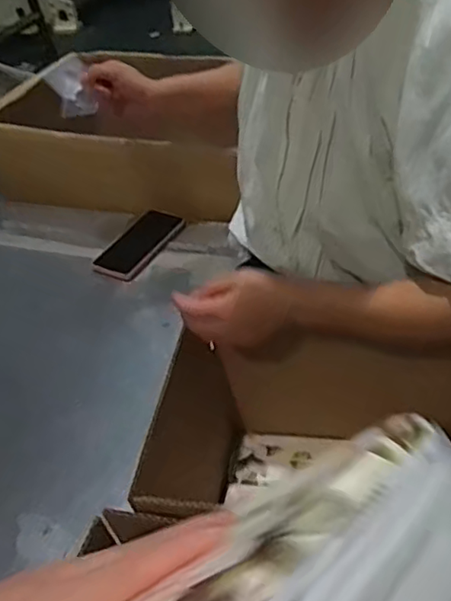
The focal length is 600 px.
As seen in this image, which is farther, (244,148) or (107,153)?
(107,153)

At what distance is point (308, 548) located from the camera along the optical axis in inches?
7.29

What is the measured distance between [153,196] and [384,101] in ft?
1.891

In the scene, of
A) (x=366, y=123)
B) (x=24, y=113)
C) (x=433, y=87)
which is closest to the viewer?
(x=433, y=87)

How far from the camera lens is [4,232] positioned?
3.422 ft

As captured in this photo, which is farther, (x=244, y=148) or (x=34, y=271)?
(x=34, y=271)

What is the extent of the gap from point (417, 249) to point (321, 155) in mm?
145

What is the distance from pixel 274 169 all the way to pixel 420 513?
0.493 metres

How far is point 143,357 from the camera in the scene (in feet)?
2.687

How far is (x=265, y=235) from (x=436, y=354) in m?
0.242

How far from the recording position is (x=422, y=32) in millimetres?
502

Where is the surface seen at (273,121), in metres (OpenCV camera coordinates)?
(0.054, -0.187, 0.647)

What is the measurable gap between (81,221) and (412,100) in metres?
0.687

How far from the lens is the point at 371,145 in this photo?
22.30 inches

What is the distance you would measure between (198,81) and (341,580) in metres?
0.837

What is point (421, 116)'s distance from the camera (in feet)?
1.684

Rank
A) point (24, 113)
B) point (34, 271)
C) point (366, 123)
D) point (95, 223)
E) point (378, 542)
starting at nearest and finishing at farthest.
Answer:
point (378, 542) < point (366, 123) < point (34, 271) < point (95, 223) < point (24, 113)

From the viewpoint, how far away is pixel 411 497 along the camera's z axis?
225 millimetres

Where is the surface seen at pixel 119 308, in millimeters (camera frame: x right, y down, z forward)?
(-152, 15, 888)

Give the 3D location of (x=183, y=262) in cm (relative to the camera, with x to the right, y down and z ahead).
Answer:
(-5.9, -5.4, 91.3)

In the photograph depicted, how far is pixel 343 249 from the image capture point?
25.42 inches

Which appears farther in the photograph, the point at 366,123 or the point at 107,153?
the point at 107,153

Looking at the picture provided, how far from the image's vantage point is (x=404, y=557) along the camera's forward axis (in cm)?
20.6
